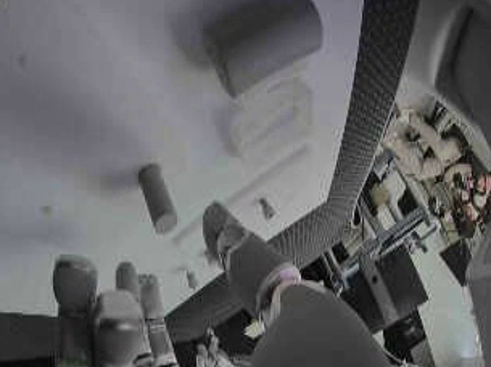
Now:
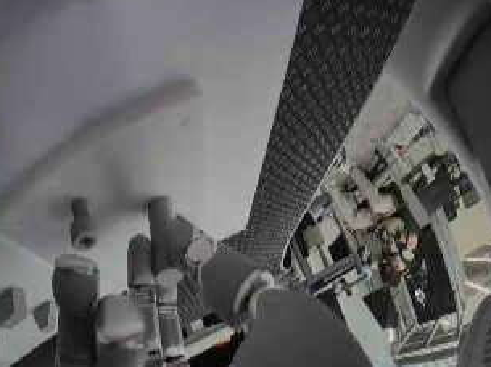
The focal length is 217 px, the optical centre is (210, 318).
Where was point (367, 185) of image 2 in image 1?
[430, 132]
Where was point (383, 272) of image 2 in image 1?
[458, 223]
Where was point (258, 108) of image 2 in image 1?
[333, 144]
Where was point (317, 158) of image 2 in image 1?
[367, 150]
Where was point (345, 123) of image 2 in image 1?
[379, 127]
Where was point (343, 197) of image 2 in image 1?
[407, 147]
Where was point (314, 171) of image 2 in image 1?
[366, 157]
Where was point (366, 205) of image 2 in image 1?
[430, 153]
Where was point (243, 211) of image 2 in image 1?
[326, 191]
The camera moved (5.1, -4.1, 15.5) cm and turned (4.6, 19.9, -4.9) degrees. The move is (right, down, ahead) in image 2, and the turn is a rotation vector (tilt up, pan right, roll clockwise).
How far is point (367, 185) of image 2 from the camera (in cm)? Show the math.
In image 1: (430, 132)
Lens distortion: too large to triangulate
Depth ≈ 200.9 cm
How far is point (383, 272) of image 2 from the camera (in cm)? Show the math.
In image 1: (458, 223)
Lens distortion: too large to triangulate
Depth ≈ 228.7 cm
